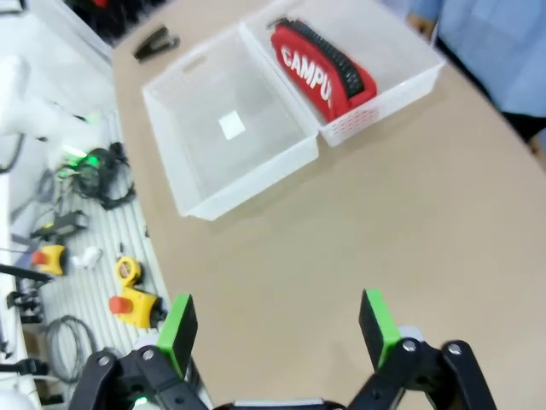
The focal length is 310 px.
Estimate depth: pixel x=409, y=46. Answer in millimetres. 395 mm
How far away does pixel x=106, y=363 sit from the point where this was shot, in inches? 3 in
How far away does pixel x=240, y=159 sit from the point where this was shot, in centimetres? 49 cm
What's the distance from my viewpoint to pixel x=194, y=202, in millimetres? 454 mm
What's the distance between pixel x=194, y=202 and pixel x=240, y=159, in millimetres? 101 mm
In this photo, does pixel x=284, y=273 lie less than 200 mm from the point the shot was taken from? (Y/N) N
